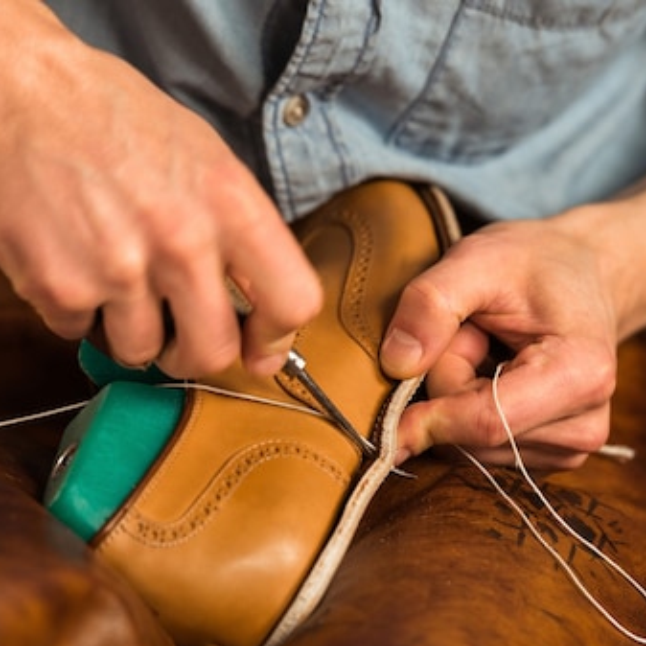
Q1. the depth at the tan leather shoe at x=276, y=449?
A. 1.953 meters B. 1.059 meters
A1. B.

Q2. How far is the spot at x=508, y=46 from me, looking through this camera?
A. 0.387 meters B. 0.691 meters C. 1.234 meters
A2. C.

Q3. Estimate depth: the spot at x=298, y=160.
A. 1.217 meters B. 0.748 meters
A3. A.

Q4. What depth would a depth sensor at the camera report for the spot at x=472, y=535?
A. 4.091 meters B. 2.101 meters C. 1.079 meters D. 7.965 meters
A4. C.

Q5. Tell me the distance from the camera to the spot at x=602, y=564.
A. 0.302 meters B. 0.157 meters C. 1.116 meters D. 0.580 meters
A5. C.

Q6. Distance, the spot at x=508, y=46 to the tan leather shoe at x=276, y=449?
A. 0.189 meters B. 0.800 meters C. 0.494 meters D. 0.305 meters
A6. D.

